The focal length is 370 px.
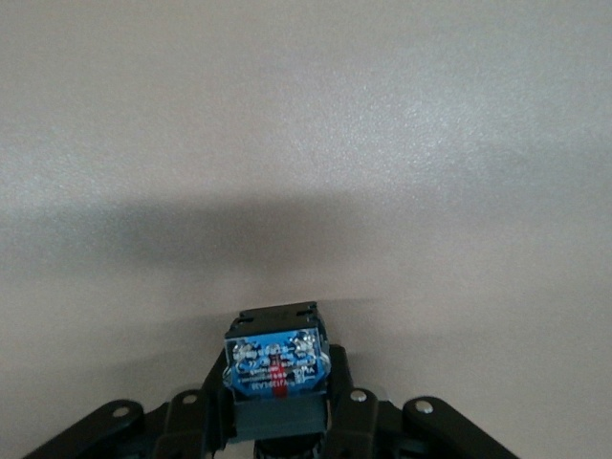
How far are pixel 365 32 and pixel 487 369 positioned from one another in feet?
0.473

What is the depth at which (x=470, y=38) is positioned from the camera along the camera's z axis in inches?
5.44

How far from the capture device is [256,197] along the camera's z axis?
14.8 cm

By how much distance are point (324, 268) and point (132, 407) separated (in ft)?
0.267

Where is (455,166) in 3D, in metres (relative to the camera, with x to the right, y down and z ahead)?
(0.058, -0.025, 0.144)

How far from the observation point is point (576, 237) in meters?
0.146

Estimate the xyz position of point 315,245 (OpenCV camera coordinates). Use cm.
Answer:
(0.3, 0.6, 14.9)

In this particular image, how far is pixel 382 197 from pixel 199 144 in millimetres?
75

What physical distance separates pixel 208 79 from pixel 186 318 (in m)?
0.097

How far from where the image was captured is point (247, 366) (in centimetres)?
12.6

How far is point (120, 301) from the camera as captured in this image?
6.07 inches

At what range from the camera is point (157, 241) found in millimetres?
151

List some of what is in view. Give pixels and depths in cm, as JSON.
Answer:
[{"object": "button", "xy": [275, 368], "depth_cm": 12.6}]

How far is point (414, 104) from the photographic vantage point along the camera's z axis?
142 millimetres

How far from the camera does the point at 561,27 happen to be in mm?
137
